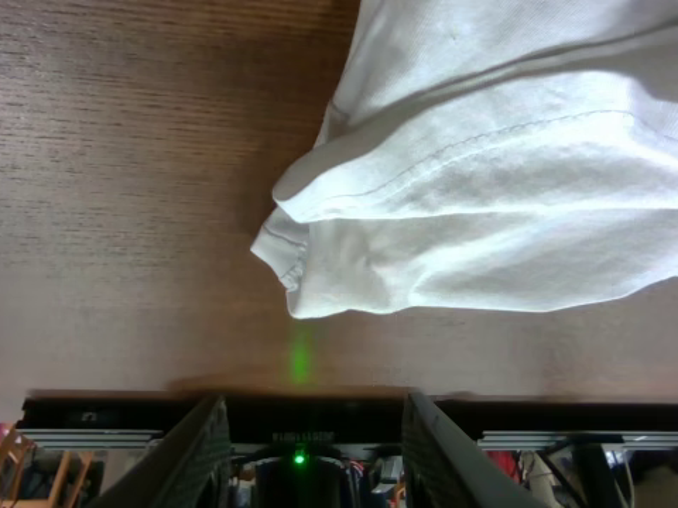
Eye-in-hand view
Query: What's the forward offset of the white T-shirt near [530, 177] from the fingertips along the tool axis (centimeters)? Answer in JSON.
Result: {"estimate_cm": 4.9}
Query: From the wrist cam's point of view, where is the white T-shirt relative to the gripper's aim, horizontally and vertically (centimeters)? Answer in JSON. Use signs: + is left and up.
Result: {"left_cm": -5.7, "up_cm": 3.7}
